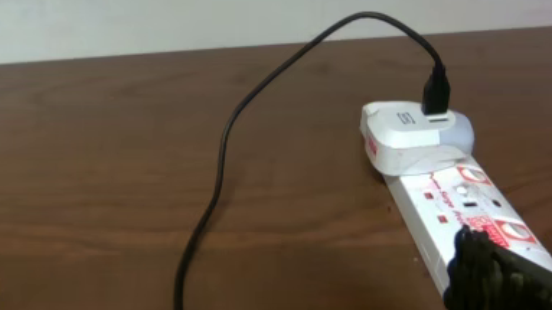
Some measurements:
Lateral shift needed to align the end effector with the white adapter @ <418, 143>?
Right: 5.7 inches.
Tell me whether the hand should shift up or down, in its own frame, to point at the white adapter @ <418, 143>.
Down.
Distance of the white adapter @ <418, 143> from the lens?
Around 12.8 inches.
